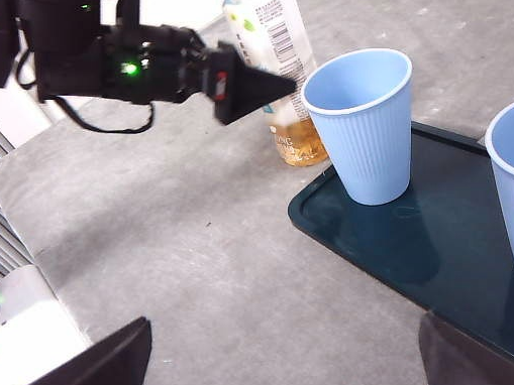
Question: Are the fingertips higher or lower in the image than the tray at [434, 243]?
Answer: lower

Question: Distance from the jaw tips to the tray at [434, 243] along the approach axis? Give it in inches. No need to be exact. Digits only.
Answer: 8

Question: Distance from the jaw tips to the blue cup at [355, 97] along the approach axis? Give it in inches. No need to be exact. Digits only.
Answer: 11

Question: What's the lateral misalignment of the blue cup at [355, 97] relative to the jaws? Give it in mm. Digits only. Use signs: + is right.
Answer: 59

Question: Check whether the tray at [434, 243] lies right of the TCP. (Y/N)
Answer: Y

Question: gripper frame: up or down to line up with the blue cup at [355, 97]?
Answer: up

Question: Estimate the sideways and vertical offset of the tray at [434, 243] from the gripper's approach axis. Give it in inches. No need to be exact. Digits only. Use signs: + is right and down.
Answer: (4, 3)

